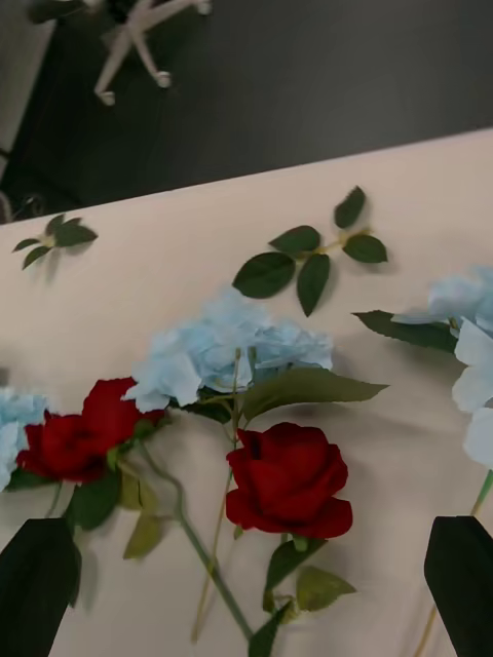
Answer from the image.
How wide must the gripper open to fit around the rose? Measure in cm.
8.1 cm
